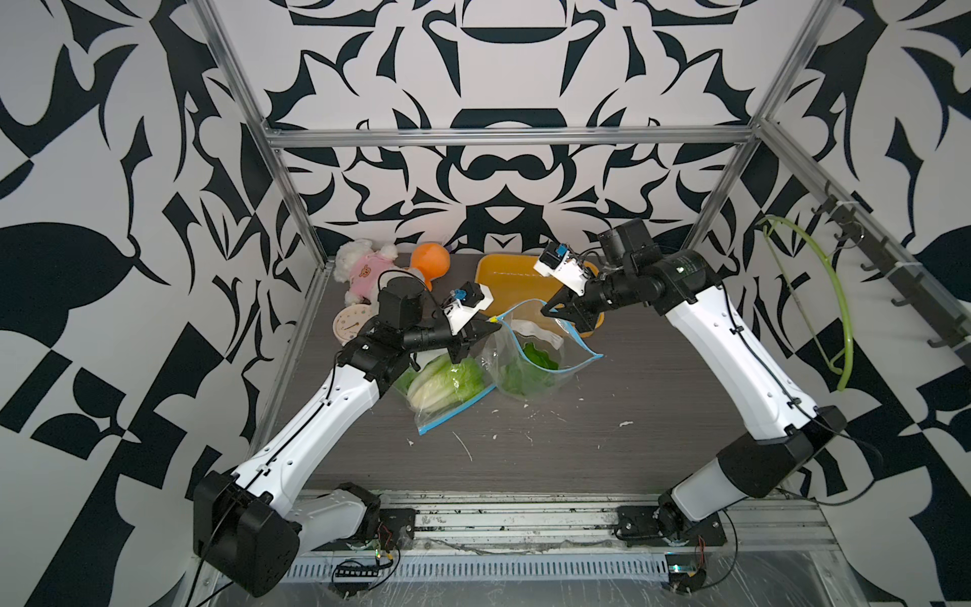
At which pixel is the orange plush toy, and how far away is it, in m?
(432, 259), 1.122 m
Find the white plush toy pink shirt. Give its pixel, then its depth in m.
(360, 265), 1.086 m
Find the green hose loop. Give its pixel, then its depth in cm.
(847, 355), 67.5 cm
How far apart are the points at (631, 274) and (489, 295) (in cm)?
21.4
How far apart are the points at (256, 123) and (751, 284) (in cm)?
128.0
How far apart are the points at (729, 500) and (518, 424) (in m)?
0.436
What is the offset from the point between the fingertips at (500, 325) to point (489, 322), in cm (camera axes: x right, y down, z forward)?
-2.0, -0.7, -2.7
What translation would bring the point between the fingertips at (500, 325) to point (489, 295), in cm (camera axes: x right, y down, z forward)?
-2.0, -5.4, -8.9
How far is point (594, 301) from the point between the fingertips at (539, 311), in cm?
12.3
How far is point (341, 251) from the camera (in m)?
1.124
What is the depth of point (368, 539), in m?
0.671
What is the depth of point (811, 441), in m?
0.460
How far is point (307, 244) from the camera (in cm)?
118.0
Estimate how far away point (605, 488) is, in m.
0.809
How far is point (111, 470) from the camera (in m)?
0.553
